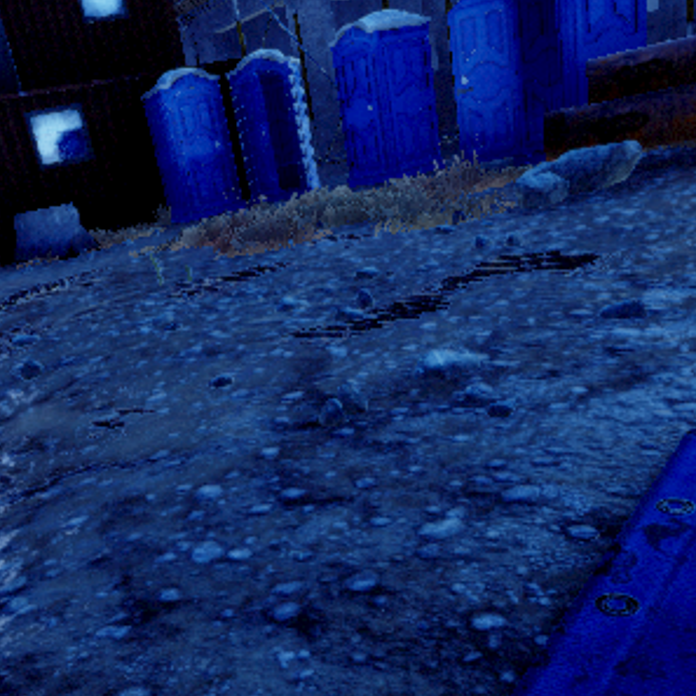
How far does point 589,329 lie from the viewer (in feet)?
10.4

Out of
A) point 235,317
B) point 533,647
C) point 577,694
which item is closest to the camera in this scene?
point 577,694

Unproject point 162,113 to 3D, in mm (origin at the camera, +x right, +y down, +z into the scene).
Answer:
(-3233, -3920, 13211)

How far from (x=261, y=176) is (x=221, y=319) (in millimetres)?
9398

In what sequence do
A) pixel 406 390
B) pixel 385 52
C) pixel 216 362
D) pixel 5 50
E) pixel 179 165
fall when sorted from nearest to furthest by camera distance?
pixel 406 390
pixel 216 362
pixel 385 52
pixel 179 165
pixel 5 50

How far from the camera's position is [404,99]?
12.6 meters

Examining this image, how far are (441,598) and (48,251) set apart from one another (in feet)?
37.7

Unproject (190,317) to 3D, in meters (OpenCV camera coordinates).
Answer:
(-1.12, -0.19, 5.23)

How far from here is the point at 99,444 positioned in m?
2.87

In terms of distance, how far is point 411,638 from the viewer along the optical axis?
1405 mm

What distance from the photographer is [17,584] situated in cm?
183

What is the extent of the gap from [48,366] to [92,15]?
44.9 feet

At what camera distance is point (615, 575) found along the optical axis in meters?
1.49

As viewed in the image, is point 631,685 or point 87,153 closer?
point 631,685

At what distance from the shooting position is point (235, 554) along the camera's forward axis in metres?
1.81

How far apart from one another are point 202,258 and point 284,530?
6.39m

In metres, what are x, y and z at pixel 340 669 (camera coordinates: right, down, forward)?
(-0.01, 0.60, 1.34)

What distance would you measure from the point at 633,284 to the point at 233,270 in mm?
3835

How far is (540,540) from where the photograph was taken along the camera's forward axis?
169cm

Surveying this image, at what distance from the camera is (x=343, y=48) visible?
12.7 metres

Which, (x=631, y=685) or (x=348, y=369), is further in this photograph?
(x=348, y=369)

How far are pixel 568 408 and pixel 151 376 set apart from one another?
6.90ft

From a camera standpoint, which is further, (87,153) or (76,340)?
(87,153)
